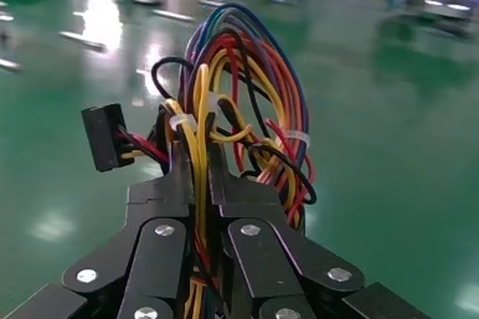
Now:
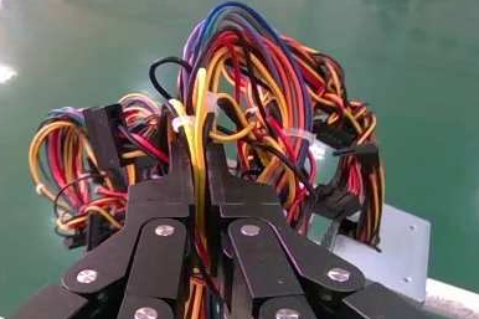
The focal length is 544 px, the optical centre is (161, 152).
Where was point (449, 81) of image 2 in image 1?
out of view
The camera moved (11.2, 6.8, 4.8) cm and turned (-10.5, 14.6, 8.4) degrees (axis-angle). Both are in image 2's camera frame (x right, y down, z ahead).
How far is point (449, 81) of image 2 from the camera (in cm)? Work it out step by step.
Same point in image 1: out of view, so can't triangulate
Depth by eye ≈ 273.4 cm
